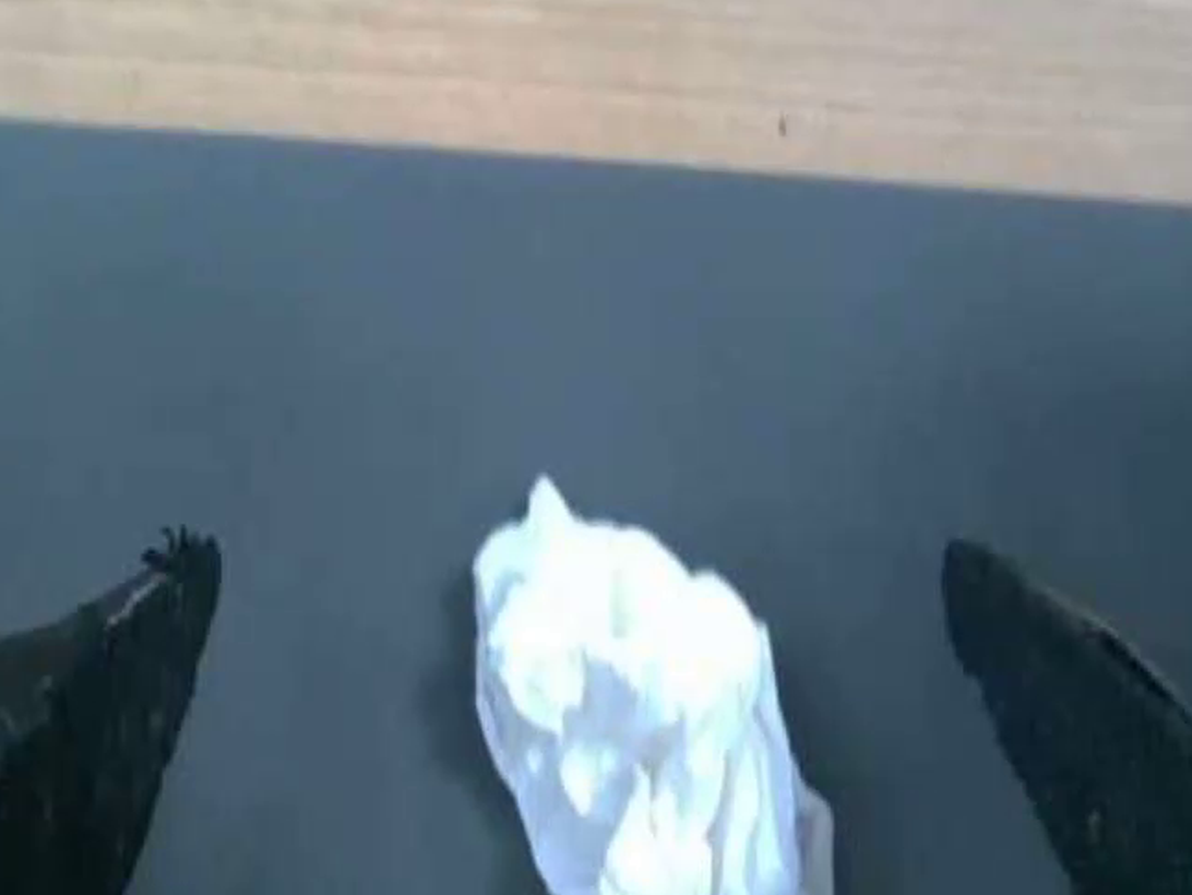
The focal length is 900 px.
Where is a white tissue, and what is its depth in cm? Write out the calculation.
Position in the image: (628, 694)
Opposite edges: (524, 825), (810, 792)
Span in pixels = √((810 - 524)² + (825 - 792)²) = 288 px
Real span ≈ 3.7 cm
Distance from the camera = focal length · real span / span in pixels = 900 · 3.7 / 288 = 11.6 cm
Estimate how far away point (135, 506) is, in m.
0.158
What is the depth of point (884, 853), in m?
0.141
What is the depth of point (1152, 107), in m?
0.241
